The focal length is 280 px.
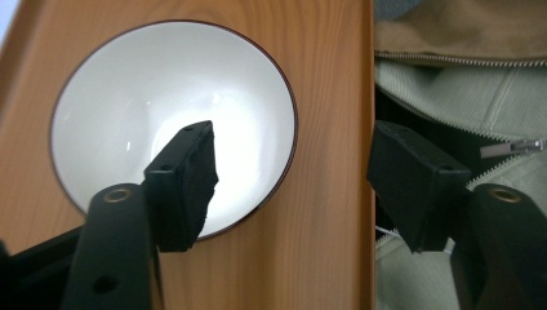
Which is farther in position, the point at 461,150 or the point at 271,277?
the point at 461,150

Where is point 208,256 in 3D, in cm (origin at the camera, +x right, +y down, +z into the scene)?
(-4.2, 6.4, 17.8)

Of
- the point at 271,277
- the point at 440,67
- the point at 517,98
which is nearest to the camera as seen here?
the point at 271,277

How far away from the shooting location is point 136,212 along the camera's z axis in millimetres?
69

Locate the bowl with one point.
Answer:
(129, 102)

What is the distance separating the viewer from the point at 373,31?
22.2cm

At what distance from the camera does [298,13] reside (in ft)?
0.759

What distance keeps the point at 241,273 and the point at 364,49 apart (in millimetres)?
191

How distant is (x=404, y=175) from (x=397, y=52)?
186 mm

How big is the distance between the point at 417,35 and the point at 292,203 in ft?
0.603

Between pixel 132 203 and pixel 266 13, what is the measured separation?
0.205m

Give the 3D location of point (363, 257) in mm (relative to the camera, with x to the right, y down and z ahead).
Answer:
(58, 67, 182)

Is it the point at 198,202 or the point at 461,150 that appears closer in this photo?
the point at 198,202

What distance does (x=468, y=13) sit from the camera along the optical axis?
0.233 m

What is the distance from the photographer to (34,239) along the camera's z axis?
0.174m

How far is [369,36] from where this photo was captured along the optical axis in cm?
22.2

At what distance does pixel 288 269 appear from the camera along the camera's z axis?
0.179m

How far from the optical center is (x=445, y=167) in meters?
0.076
